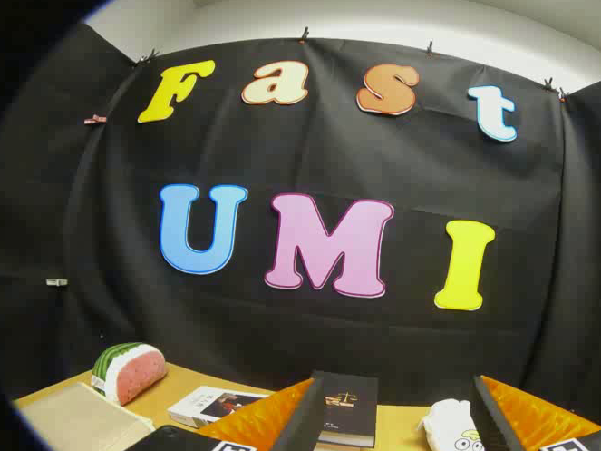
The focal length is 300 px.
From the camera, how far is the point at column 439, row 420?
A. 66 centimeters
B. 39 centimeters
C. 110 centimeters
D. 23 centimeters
B
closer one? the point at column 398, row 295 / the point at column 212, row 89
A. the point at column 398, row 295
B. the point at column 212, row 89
A
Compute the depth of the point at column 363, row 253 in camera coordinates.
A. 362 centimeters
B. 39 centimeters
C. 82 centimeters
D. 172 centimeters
C
